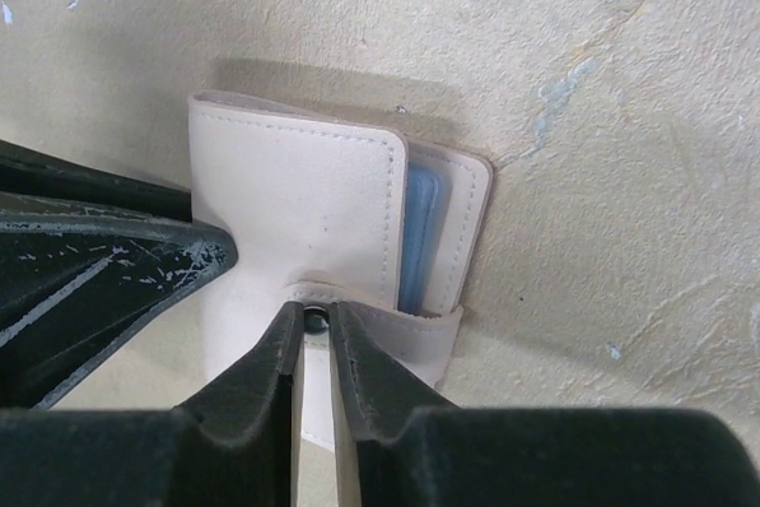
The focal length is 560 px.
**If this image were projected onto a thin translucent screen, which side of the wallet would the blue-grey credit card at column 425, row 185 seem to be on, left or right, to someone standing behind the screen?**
left

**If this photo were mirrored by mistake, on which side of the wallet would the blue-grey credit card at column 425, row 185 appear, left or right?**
left

